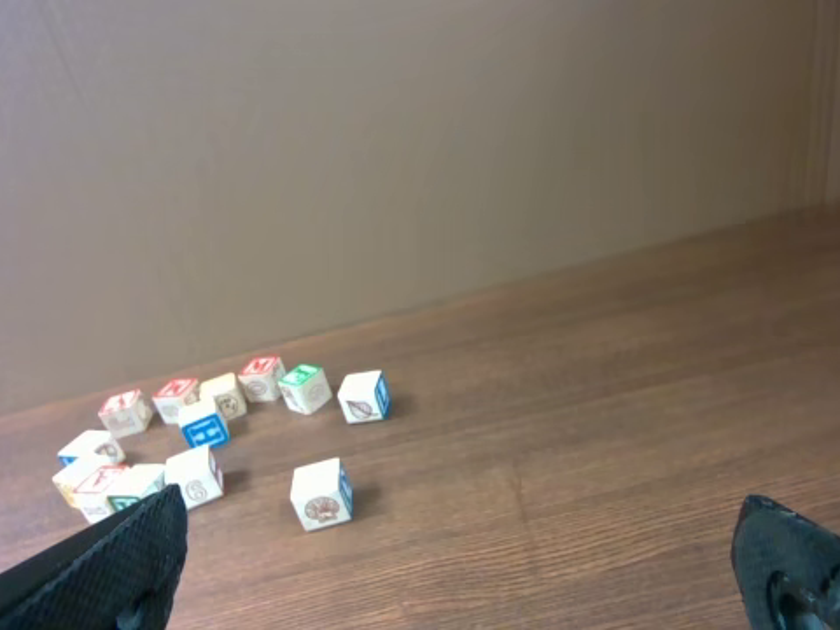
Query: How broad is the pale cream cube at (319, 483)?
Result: 36 mm
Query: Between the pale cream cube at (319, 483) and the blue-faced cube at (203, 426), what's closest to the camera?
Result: The pale cream cube
